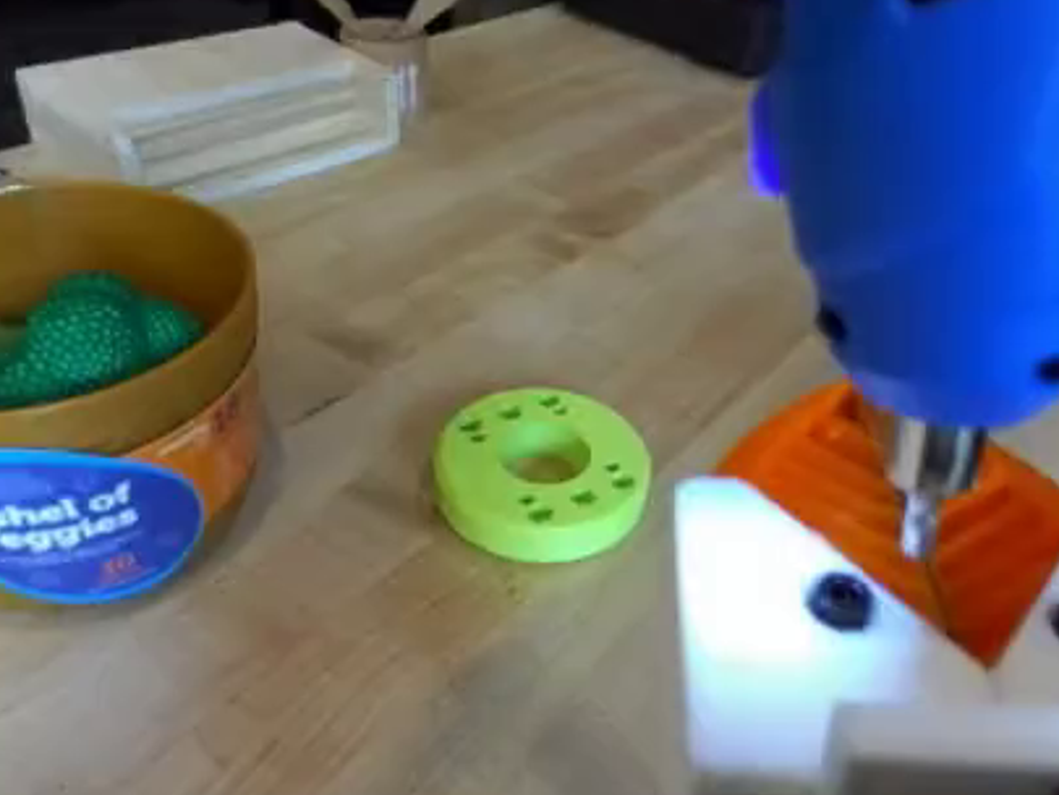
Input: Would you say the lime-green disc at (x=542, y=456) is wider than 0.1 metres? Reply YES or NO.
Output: NO.
